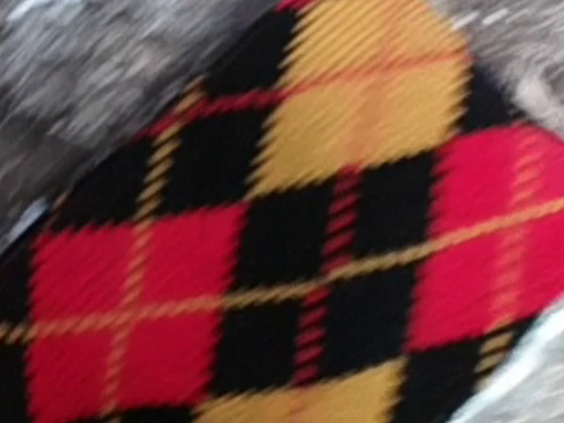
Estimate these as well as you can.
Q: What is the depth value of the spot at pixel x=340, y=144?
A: 11.0 cm or so.
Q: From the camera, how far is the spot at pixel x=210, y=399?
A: That's 10.9 cm.
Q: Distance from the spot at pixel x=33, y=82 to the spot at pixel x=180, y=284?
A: roughly 4.9 cm
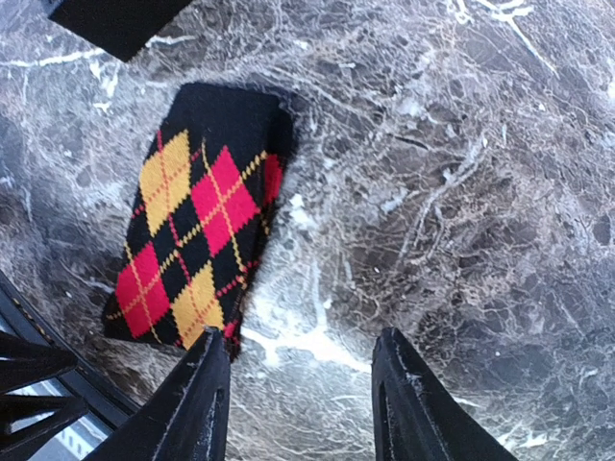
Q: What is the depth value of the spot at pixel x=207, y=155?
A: 15.5 cm or so.
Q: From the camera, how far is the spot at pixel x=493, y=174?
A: That's 14.6 cm.
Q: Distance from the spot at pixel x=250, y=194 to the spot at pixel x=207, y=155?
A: roughly 3.1 cm
